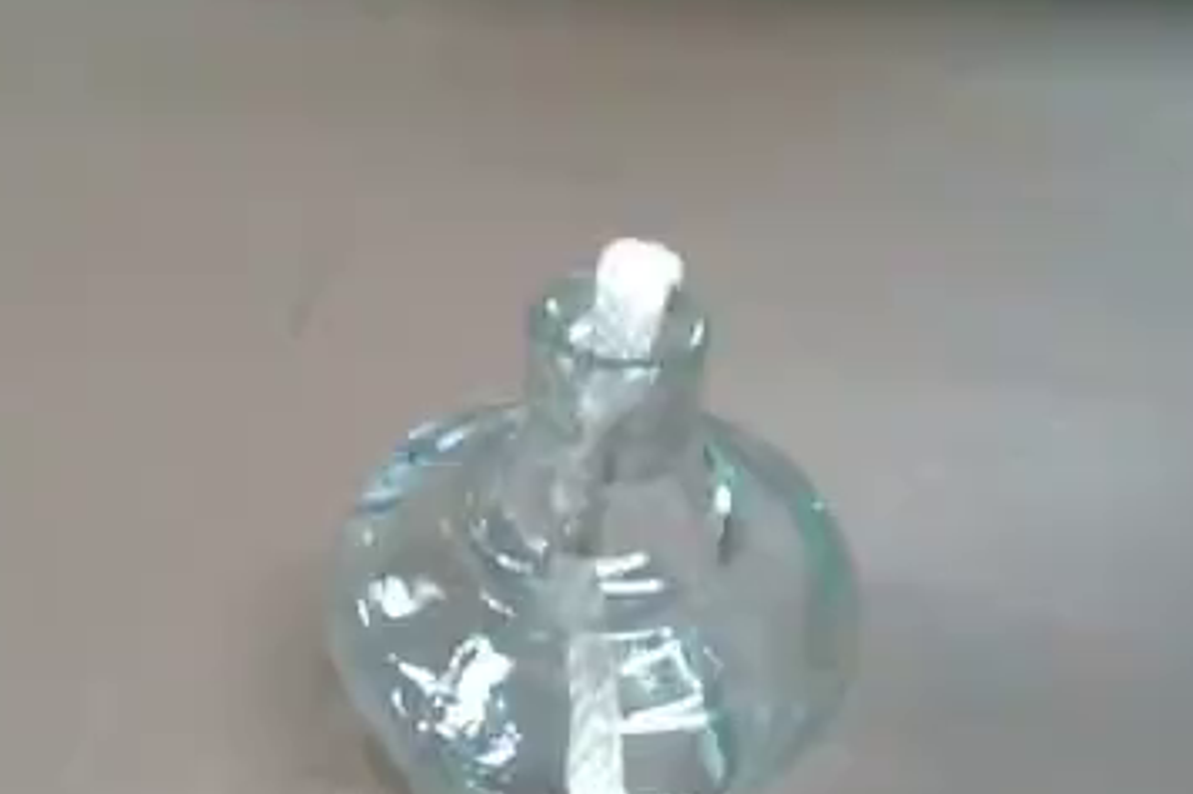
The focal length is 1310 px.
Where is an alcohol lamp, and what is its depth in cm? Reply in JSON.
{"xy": [598, 618], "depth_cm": 18.6}
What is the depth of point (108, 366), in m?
0.291
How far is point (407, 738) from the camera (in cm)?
19.5
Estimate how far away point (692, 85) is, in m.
0.389
